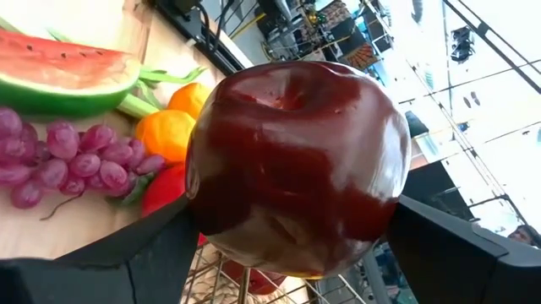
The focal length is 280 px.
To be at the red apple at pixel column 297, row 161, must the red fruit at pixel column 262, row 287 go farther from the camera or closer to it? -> closer
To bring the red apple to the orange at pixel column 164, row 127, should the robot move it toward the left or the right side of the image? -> left
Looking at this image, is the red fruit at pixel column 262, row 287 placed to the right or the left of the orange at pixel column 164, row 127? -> right
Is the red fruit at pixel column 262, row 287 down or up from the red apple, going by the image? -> down
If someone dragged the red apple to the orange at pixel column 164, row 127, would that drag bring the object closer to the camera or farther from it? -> farther
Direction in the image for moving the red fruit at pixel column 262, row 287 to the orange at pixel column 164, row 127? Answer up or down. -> up
